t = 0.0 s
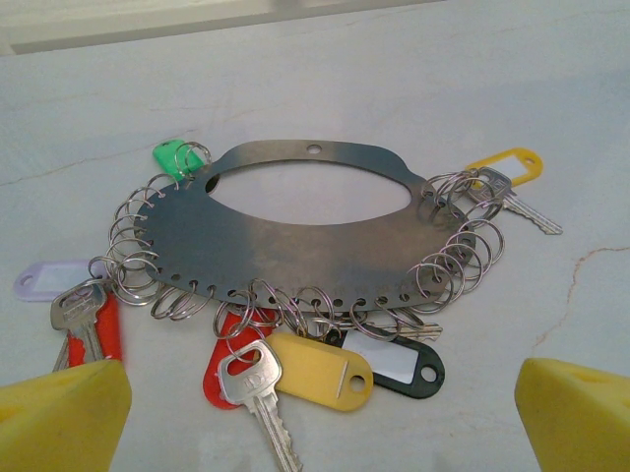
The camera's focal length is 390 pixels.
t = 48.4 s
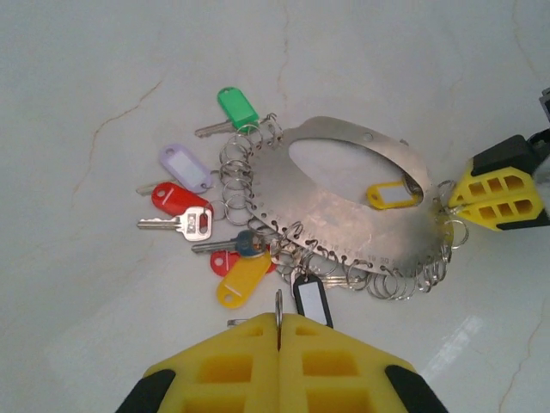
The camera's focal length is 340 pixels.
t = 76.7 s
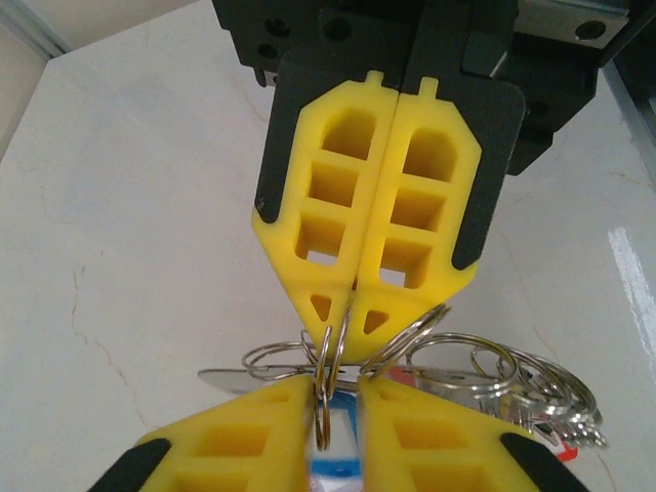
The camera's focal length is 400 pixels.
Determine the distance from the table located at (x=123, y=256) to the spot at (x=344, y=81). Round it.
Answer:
37 centimeters
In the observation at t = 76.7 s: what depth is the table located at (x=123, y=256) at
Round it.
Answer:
39 centimeters
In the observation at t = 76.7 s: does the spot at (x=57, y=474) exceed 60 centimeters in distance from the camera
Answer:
no
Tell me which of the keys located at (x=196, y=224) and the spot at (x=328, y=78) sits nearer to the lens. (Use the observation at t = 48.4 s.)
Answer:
the keys located at (x=196, y=224)
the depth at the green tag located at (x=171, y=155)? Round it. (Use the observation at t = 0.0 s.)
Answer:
24 centimeters
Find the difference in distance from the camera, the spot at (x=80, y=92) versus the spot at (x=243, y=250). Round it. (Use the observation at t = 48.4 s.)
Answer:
4 centimeters
